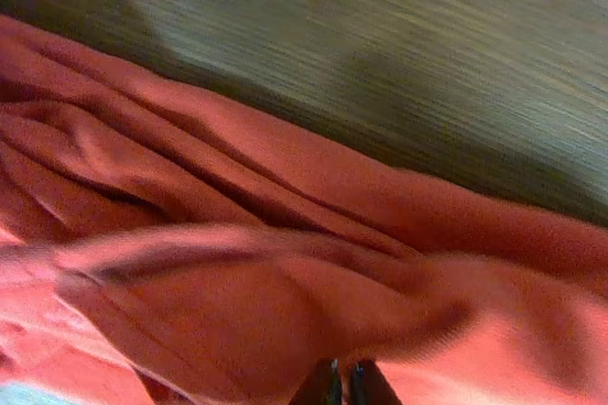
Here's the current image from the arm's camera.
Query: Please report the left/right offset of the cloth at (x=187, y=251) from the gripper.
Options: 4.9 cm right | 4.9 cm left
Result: 4.9 cm left
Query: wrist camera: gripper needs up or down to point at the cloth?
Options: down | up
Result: up
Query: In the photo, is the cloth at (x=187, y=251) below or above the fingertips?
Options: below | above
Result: above
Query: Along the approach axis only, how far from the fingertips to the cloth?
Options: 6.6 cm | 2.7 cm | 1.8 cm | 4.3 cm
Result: 4.3 cm
